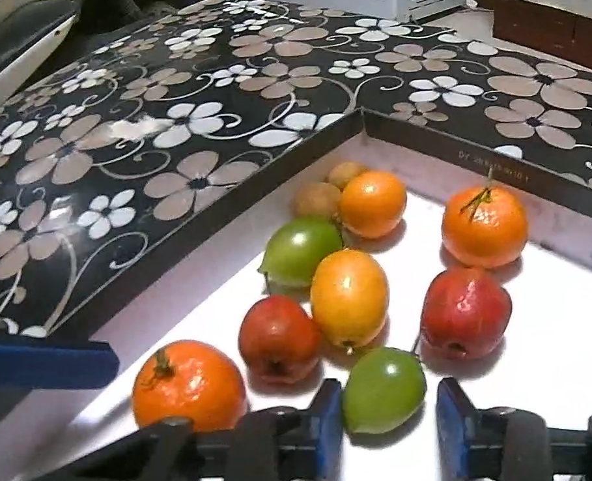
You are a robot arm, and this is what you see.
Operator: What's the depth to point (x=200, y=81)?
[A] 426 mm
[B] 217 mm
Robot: [A] 426 mm
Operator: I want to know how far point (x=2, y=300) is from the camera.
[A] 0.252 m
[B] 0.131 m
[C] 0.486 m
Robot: [A] 0.252 m
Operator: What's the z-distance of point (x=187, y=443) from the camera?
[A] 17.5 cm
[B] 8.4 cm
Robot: [B] 8.4 cm
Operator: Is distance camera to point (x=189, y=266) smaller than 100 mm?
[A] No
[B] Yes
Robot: [A] No
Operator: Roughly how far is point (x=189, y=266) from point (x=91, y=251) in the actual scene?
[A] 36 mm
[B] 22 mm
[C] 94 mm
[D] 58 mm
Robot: [C] 94 mm
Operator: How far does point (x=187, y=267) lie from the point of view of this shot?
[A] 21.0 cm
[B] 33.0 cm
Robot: [A] 21.0 cm
